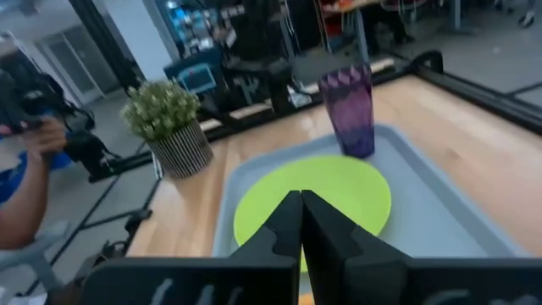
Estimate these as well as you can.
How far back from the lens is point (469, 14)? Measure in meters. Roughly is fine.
3.31
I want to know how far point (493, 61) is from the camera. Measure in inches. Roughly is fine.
86
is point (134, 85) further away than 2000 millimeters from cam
No.
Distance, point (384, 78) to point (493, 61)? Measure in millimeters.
2141
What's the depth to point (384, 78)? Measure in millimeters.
743
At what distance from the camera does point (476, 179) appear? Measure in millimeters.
385
